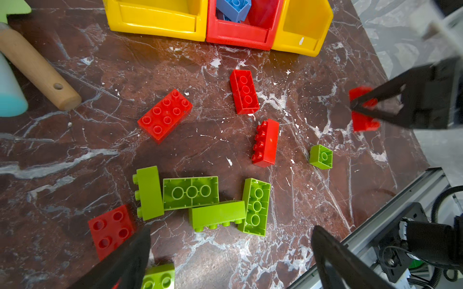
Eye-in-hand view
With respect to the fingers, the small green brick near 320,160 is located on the right.
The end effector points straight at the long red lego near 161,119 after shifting 83 mm to the left and 22 mm up.
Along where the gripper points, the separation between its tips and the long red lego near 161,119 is 132 mm.
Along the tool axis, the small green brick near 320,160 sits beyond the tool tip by 180 mm.
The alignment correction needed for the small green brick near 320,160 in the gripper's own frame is 161 mm to the right and 64 mm down.
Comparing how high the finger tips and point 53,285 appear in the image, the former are higher.
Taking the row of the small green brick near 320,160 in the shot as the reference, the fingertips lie below it.
